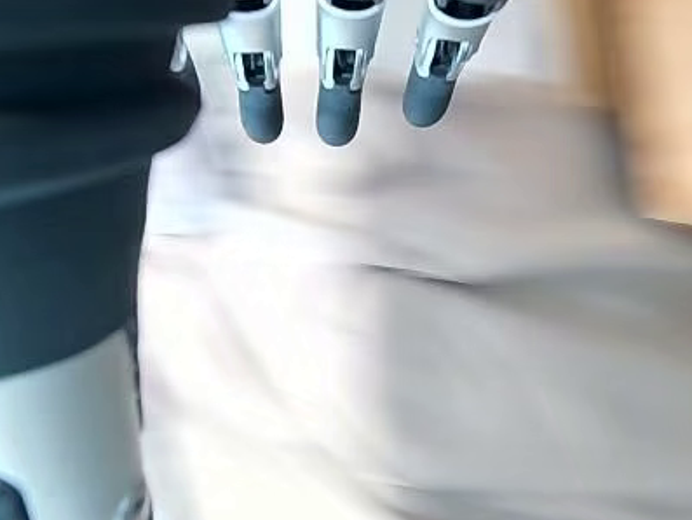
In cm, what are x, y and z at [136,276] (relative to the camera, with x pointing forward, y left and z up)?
(7.2, 2.9, -0.2)

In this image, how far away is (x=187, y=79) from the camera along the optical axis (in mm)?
63

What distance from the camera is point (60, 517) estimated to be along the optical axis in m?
0.07

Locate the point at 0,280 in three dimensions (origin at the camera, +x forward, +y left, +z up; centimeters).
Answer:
(5.5, 3.8, -0.2)

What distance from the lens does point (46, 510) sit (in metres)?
0.07

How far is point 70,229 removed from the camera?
0.06 m

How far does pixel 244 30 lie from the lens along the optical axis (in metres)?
0.14

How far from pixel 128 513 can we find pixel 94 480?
1.1cm

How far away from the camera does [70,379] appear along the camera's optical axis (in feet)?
0.21

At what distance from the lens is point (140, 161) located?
0.197ft

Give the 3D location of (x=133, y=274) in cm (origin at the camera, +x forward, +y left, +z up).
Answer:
(7.0, 2.9, -0.2)

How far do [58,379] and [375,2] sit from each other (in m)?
0.12

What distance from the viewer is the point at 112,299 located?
2.63 inches

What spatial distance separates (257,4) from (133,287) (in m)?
0.09

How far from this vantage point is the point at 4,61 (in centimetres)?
4.6
